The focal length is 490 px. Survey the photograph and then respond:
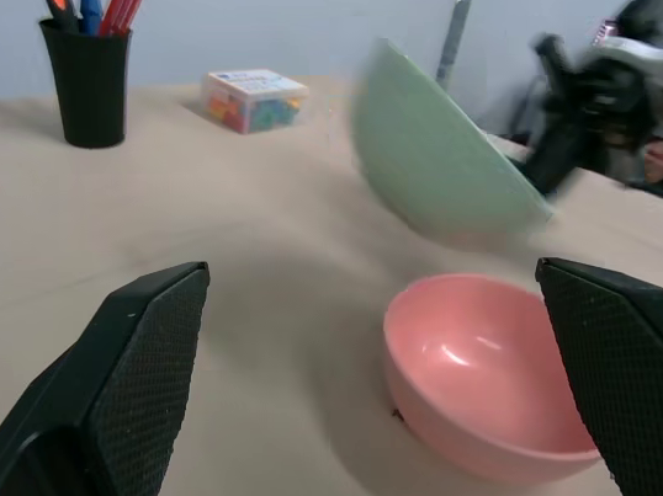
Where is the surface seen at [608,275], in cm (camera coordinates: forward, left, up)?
(8.5, -4.8, -0.5)

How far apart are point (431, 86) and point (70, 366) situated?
188 mm

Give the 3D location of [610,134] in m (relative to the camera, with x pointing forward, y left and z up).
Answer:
(0.288, -0.167, 0.068)

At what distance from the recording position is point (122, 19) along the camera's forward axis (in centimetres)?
48.0

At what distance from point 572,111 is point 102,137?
0.471 metres

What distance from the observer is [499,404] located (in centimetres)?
29.2

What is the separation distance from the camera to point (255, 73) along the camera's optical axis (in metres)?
0.687

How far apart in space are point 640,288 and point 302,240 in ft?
1.191

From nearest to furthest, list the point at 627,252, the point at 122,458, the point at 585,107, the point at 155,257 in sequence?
the point at 122,458 < the point at 585,107 < the point at 155,257 < the point at 627,252

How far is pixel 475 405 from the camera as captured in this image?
0.292 meters

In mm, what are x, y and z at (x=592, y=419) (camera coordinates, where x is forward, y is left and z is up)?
(83, -44, -29)

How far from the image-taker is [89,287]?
0.339m

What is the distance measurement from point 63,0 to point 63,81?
0.082 m

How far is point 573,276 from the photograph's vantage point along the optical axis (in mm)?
89

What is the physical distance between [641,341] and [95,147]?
57.1 cm

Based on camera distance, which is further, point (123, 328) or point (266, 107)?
point (266, 107)

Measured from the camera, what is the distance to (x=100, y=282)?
346 mm

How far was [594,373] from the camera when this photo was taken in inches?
3.23

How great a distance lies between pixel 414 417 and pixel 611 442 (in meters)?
0.164

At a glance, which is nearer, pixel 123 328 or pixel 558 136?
pixel 123 328

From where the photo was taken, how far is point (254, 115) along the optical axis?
63.4cm

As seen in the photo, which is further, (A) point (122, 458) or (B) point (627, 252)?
(B) point (627, 252)

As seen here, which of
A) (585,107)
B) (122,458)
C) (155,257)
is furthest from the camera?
(155,257)
